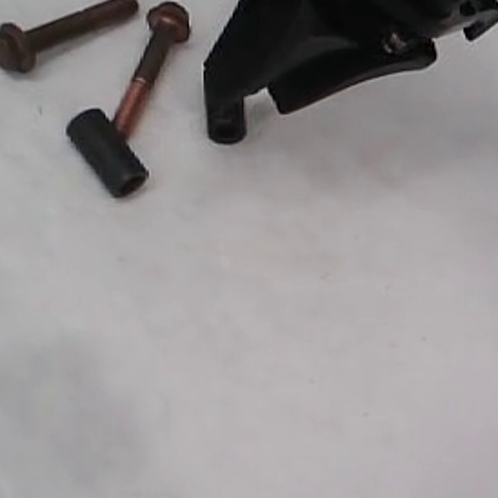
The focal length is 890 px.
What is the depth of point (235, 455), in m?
0.36
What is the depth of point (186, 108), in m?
0.41
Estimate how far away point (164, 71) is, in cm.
41.4
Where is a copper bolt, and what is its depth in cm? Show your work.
Pixel: (168, 19)
Edge pixels: (132, 135), (175, 4)
Apparent size = √((175 − 132)² + (135 − 4)²) = 138 px
True size ≈ 6.4 cm
Distance = focal length × true size / apparent size = 890 × 6.4 / 138 = 41.3 cm
